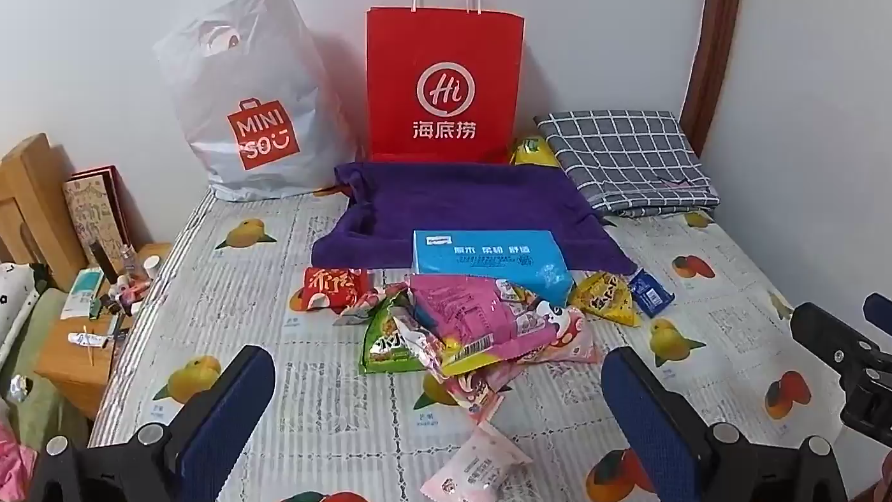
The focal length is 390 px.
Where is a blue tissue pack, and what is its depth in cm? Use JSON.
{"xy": [491, 261], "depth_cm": 38.2}
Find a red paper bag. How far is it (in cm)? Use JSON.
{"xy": [444, 88], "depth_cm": 54.2}
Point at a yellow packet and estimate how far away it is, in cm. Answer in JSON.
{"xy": [609, 299], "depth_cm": 38.7}
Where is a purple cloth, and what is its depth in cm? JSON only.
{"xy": [465, 210], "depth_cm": 56.1}
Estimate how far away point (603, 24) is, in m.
0.611
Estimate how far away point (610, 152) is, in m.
0.652
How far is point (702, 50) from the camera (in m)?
0.631
